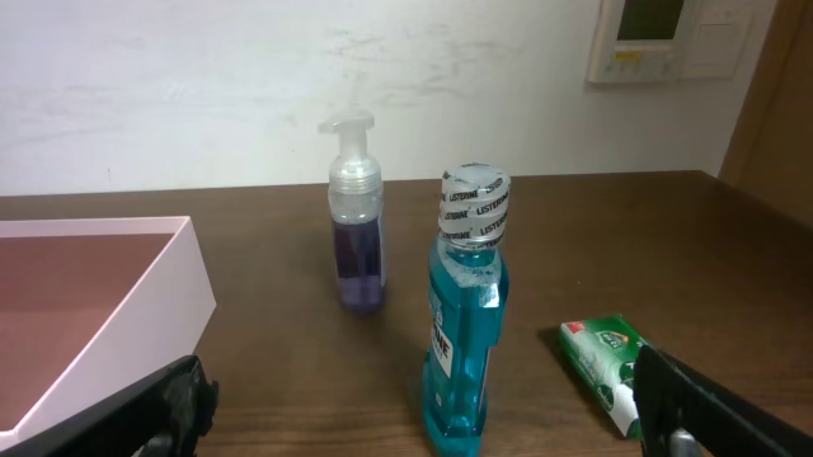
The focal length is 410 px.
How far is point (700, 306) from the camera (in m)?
0.374
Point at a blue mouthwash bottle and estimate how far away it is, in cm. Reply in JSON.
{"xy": [466, 265], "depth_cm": 19.0}
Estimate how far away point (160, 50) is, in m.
0.518
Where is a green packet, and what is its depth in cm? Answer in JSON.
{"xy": [602, 342], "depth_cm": 29.3}
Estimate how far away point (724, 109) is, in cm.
63.3
